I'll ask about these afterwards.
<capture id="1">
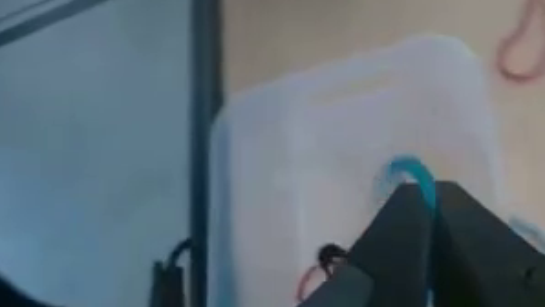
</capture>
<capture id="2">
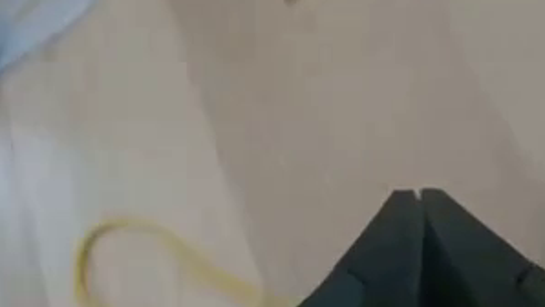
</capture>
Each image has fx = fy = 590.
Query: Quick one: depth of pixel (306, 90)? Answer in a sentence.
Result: In camera coordinates, pixel (306, 90) has a depth of 21.0 cm.
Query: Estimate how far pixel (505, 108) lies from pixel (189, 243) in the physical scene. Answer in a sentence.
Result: From pixel (189, 243) to pixel (505, 108) it is 12.1 cm.
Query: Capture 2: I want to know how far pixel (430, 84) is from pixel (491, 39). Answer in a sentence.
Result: distance from pixel (430, 84) to pixel (491, 39) is roughly 2.4 cm
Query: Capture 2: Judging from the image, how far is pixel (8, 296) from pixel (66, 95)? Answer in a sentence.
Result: The straight-line distance between pixel (8, 296) and pixel (66, 95) is 8.6 cm.
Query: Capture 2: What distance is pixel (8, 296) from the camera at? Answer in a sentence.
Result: The z-distance from the camera to pixel (8, 296) is 26.5 cm.
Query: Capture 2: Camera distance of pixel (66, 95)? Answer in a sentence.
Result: From where the picture was taken, pixel (66, 95) is about 27.0 cm away.
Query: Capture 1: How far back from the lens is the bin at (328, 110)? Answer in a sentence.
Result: Looking through the camera, the bin at (328, 110) is about 38.8 cm away.
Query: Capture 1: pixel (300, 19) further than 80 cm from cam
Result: no
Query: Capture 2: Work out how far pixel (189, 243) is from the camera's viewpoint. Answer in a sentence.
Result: The z-distance from the camera to pixel (189, 243) is 22.4 cm.
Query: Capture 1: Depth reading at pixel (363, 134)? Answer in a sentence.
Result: Judging by eye, pixel (363, 134) is 36.8 cm from the camera.
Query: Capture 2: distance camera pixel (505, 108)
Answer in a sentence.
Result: The depth of pixel (505, 108) is 17.4 cm.
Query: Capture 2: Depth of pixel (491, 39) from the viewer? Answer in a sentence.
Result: In camera coordinates, pixel (491, 39) has a depth of 18.0 cm.
